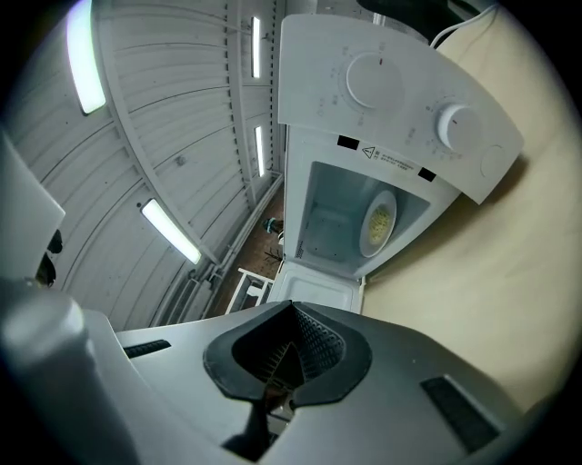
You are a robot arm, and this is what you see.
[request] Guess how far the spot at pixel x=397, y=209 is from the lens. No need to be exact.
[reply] 0.23 metres.
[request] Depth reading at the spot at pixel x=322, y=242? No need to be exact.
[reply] 0.44 metres.
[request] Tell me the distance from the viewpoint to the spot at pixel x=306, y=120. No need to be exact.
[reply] 0.10 metres.
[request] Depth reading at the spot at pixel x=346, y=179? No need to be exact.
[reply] 0.42 metres.
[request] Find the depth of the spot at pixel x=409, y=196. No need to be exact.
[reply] 0.20 metres.
